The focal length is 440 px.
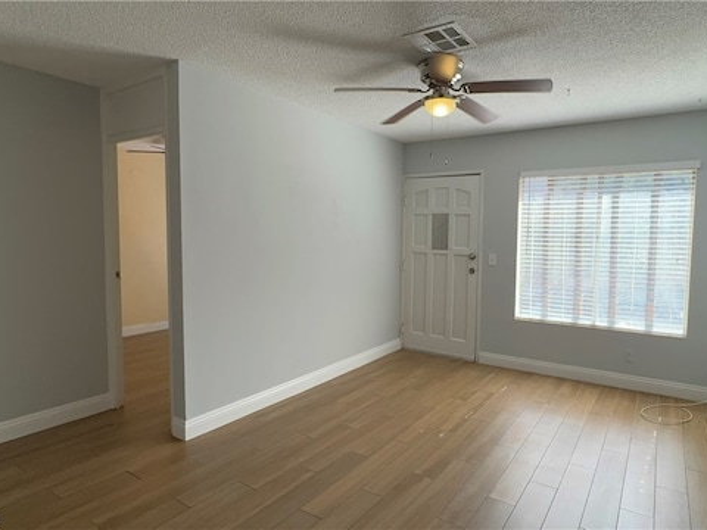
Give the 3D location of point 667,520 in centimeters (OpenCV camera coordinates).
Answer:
(156, 127, 203)

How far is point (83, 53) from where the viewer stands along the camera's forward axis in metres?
2.78

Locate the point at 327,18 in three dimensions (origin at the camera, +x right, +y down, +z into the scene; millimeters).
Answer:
(-118, -1209, 2164)

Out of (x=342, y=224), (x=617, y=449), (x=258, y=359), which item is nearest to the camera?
(x=617, y=449)

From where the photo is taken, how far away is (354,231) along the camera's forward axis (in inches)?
177

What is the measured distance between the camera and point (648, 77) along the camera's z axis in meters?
2.72

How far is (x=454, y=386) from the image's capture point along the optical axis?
3970mm

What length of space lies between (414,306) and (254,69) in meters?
3.17

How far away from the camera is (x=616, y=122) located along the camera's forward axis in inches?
148

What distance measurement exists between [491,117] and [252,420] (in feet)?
9.02

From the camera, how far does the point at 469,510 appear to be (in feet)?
7.16

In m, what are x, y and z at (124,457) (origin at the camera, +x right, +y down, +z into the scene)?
(-1.40, 1.18, 2.84)

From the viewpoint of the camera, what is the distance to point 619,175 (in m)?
3.76

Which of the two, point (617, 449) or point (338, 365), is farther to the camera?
point (338, 365)

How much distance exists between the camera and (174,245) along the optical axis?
3021 millimetres

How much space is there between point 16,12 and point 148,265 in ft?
14.7

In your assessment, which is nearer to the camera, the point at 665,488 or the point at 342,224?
the point at 665,488

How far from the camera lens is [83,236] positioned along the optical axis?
11.3 feet

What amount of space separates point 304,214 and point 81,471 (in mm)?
2325

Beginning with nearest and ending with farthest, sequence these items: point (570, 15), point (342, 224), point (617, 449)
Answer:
point (570, 15)
point (617, 449)
point (342, 224)

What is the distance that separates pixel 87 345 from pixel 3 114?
165 cm

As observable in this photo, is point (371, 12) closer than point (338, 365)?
Yes

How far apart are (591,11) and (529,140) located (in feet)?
7.71
